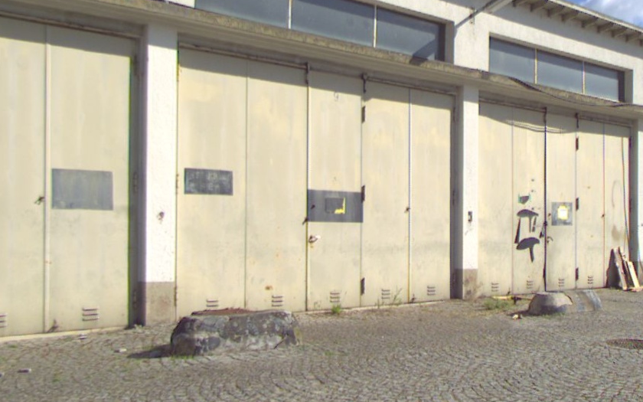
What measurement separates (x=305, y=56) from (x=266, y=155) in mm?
1649

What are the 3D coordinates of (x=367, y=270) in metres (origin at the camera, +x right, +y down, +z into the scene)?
(0.74, 1.07, 12.14)

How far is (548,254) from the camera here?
15093 millimetres

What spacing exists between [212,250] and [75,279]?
190 cm

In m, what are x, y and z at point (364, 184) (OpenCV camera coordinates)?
(0.69, -0.25, 12.11)

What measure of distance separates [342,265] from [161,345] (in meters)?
4.35

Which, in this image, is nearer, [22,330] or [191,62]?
[22,330]

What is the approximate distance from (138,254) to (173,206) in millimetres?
734

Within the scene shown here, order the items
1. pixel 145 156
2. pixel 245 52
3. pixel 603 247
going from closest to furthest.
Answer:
pixel 145 156, pixel 245 52, pixel 603 247

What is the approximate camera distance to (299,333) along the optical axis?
30.1ft

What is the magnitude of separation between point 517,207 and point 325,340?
7.08 meters

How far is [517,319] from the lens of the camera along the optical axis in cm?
1064

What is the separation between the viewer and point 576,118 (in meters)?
15.8

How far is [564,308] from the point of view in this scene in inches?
443

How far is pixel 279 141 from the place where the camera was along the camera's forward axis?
439 inches

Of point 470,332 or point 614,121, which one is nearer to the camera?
point 470,332

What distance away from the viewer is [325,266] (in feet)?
38.0

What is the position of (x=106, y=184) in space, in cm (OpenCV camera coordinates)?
(-265, -19, 953)

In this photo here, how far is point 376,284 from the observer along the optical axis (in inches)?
481

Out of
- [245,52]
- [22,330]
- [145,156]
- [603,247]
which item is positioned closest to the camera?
[22,330]

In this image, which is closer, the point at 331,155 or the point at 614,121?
the point at 331,155

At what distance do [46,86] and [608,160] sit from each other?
39.7ft

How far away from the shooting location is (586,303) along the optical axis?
11.6m
